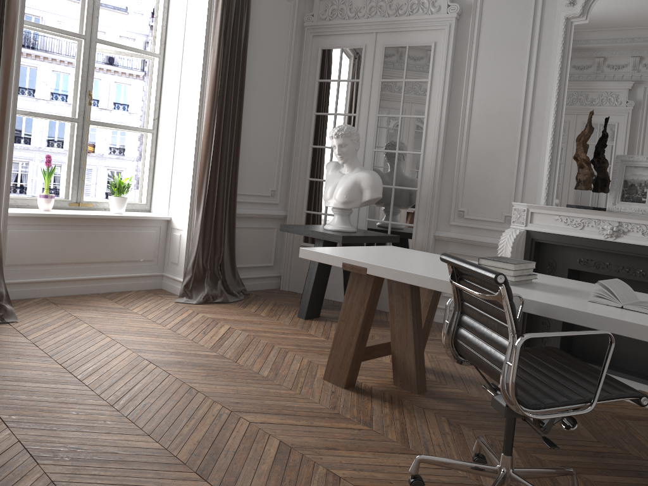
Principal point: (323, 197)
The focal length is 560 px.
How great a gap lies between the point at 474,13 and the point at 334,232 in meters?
2.32

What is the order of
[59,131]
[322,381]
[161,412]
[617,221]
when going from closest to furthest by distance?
[161,412], [322,381], [617,221], [59,131]

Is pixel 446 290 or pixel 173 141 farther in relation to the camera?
pixel 173 141

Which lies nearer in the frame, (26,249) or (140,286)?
(26,249)

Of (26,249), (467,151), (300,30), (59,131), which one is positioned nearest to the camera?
(26,249)

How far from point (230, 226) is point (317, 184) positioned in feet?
3.26

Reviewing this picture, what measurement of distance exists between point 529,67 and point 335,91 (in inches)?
72.1

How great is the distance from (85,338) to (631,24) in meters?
4.47

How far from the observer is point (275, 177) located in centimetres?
574

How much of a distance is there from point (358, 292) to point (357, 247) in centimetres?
61

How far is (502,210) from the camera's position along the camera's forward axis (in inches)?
189

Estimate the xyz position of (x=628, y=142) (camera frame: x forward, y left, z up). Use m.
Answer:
(4.16, -2.27, 0.41)

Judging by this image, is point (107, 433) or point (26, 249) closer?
point (107, 433)

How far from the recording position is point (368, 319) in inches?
123

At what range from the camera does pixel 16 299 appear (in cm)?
440

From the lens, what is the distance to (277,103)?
224 inches

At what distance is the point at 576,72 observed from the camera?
4454mm

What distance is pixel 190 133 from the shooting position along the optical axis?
16.8 feet

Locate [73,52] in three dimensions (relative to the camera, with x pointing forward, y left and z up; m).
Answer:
(7.59, 3.41, 1.97)

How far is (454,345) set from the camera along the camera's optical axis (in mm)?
2249

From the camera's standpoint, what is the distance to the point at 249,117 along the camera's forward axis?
5443 millimetres

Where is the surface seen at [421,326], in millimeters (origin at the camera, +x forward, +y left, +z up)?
(3296, -576, -762)

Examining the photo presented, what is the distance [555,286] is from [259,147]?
3.45m
